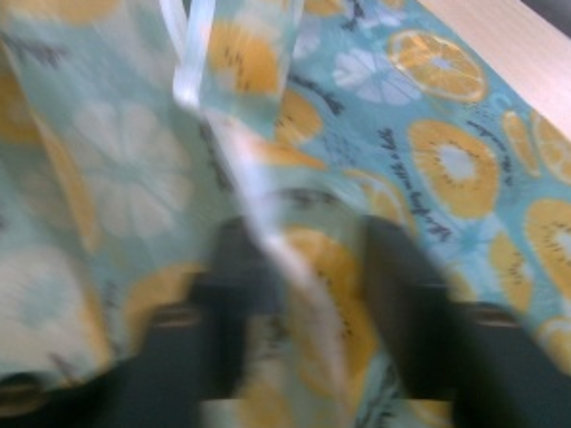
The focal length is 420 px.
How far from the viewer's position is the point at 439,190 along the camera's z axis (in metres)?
0.168

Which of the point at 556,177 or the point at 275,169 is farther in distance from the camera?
the point at 556,177

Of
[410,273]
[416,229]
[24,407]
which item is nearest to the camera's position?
[24,407]

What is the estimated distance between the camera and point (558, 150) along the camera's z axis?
0.205 m

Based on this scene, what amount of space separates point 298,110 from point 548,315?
0.128 meters

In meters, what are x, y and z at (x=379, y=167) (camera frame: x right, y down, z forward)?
(0.036, -0.018, 0.163)

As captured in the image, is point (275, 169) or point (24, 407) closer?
point (24, 407)

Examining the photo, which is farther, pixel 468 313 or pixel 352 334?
pixel 352 334

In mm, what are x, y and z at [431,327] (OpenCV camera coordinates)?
(25, 20, 73)

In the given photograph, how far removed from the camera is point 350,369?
10.5 centimetres

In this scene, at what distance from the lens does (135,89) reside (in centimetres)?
13.6

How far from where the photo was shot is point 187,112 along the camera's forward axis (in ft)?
0.416

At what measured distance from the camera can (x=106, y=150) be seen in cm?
12.8

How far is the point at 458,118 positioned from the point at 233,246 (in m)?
0.141

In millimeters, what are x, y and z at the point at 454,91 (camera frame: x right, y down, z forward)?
(78, -57, 197)

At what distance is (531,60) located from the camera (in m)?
0.318

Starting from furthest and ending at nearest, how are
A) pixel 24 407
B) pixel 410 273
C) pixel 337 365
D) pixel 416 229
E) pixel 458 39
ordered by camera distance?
1. pixel 458 39
2. pixel 416 229
3. pixel 337 365
4. pixel 410 273
5. pixel 24 407

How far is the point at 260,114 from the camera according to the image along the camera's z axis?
5.53 inches

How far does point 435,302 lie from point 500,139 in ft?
0.475

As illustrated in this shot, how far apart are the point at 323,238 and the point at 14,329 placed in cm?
13.2

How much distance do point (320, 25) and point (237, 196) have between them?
128mm

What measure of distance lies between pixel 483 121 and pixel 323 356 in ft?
0.464

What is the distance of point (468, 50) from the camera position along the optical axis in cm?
21.7
